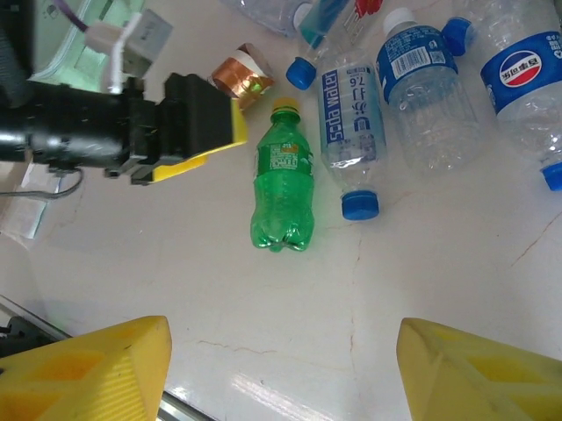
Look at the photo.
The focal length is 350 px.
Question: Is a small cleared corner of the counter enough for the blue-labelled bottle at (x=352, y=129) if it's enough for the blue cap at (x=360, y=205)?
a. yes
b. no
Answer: b

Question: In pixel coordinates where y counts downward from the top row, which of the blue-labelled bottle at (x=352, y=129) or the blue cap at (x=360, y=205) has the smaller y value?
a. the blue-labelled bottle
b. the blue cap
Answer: a

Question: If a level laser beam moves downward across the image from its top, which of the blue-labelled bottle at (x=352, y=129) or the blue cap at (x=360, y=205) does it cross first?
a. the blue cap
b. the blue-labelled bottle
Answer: b

